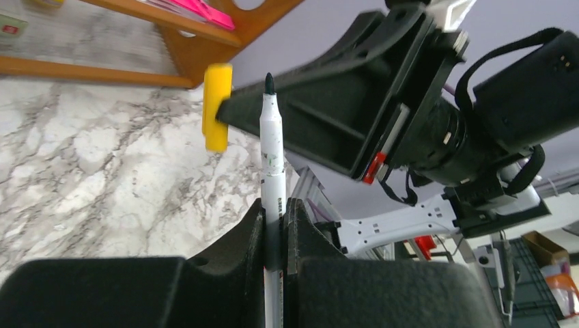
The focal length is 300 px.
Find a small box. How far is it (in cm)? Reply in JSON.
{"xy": [549, 254], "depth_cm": 220.3}
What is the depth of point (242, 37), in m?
0.500
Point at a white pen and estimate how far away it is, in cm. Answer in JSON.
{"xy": [274, 199], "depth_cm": 11.5}
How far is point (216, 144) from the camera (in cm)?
15.1
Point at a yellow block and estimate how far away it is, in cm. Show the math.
Position in the image: (218, 82)
Edge pixels: (213, 151), (219, 63)
Size in pixels = sqrt((219 - 213)^2 + (151 - 63)^2) = 88 px
Actual size: about 4.3 cm
Distance from the camera = focal length * actual size / size in pixels = 300 * 4.3 / 88 = 14.7 cm
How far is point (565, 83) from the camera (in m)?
0.168
